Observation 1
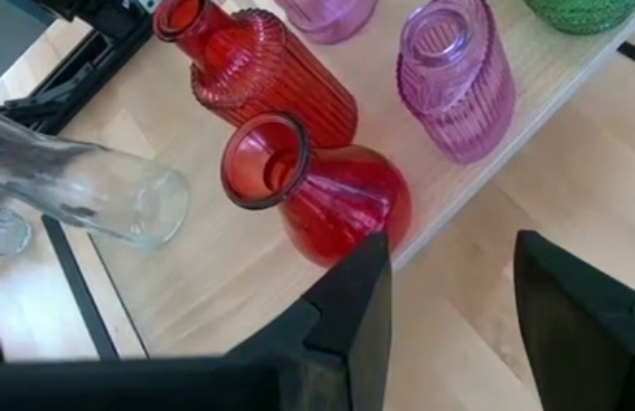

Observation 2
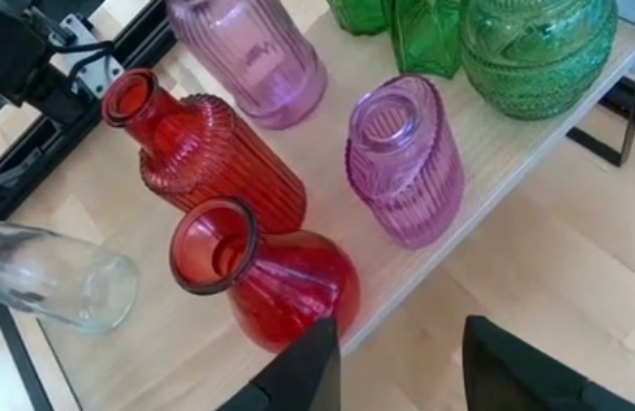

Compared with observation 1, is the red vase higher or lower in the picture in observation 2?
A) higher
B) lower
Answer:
B)
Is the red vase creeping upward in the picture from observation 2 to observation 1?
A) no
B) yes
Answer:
B)
